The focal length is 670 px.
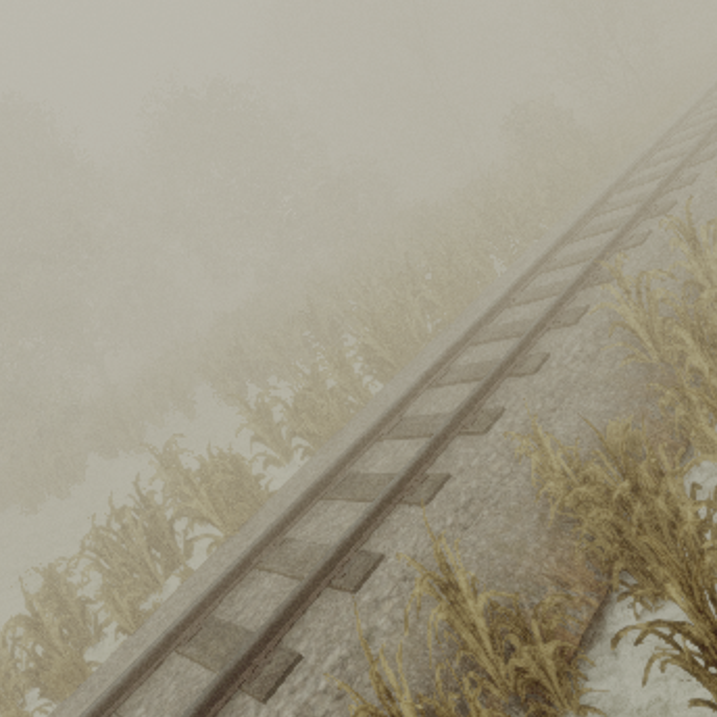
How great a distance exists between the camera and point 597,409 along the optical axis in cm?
759

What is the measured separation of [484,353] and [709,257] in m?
3.51

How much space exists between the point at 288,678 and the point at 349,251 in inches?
795

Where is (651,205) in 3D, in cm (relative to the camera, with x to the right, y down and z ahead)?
(528, -284, 1209)

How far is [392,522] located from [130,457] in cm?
1661

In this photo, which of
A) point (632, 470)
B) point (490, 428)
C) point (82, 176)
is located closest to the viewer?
point (632, 470)

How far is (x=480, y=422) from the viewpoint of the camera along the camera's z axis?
8336 mm

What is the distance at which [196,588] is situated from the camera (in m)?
9.11

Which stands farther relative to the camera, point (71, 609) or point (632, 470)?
point (71, 609)

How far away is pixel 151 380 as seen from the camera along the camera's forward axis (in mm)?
24414

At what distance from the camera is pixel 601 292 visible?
9985mm

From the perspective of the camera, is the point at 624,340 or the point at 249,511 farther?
the point at 249,511

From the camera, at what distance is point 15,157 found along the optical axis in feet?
93.4

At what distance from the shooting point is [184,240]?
31.0m

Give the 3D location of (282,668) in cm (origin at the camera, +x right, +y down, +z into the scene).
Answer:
(-69, 265, 627)

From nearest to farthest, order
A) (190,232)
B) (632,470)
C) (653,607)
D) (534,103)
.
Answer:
(632,470) → (653,607) → (534,103) → (190,232)

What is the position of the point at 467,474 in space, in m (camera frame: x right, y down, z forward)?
(1.17, 1.20, 7.57)

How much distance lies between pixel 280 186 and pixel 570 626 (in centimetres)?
3058

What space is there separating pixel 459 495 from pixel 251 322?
16.7 meters

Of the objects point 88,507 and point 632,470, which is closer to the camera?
point 632,470

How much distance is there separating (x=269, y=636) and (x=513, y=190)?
1443cm
